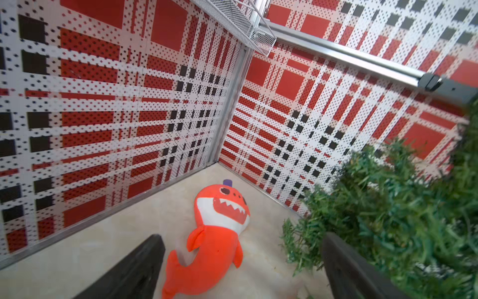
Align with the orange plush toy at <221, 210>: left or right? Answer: left
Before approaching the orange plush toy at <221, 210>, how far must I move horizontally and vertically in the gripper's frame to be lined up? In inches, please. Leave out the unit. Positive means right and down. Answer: (-1.5, 6.2)
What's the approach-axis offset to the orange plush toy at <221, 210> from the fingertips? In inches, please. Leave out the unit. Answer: 6.9
